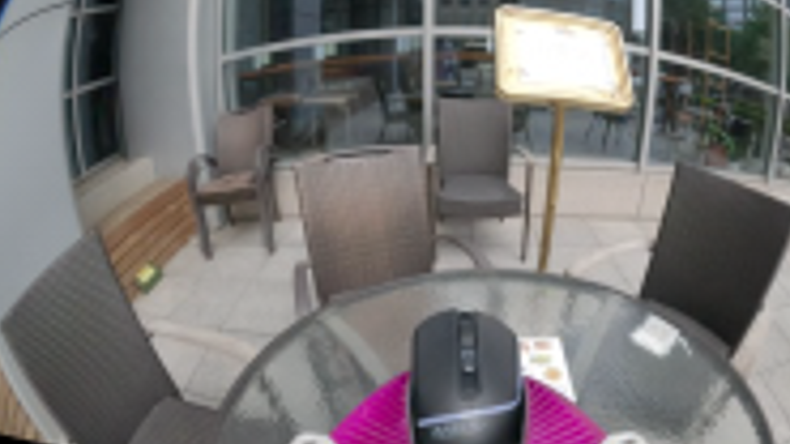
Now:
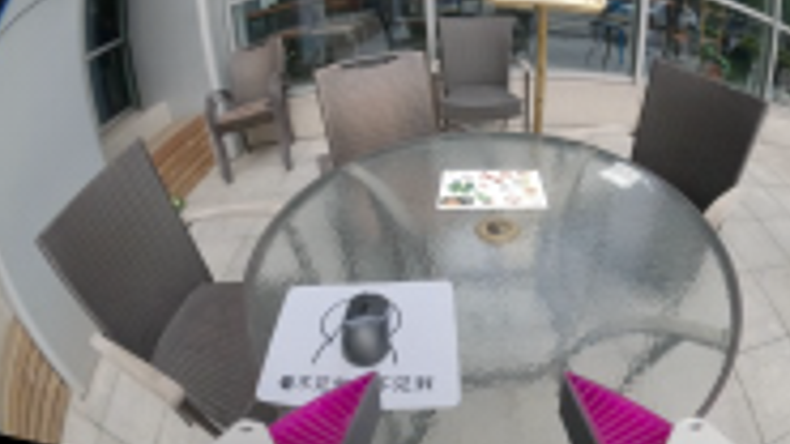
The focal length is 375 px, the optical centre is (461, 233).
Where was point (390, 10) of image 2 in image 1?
[388, 81]
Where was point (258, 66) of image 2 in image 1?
[245, 134]
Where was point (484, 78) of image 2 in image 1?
[482, 168]
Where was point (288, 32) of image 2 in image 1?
[280, 97]
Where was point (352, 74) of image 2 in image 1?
[338, 168]
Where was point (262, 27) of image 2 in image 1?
[255, 88]
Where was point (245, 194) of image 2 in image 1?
[223, 275]
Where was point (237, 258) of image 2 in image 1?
[210, 350]
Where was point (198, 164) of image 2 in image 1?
[178, 231]
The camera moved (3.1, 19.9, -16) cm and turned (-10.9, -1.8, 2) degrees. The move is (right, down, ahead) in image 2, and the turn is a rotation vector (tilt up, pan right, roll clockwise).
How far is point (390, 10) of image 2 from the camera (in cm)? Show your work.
Same point in image 1: (388, 81)
Lens distortion: too large to triangulate
Depth ≈ 263.6 cm
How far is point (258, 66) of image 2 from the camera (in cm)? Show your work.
Same point in image 1: (245, 134)
Lens distortion: too large to triangulate
Depth ≈ 252.0 cm
